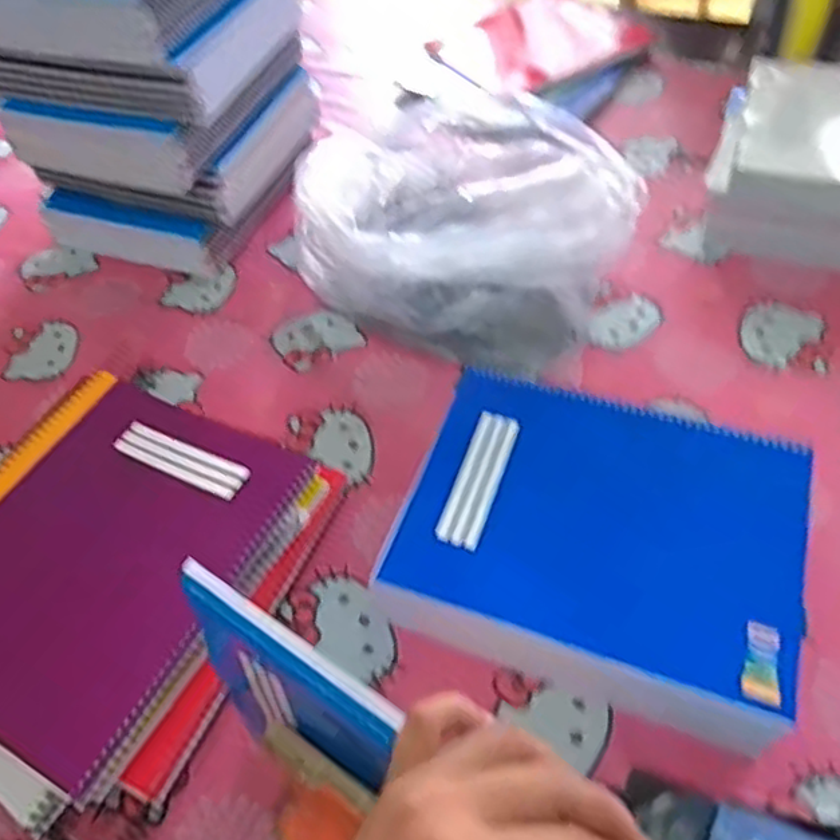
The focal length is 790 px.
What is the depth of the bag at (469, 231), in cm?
73.9
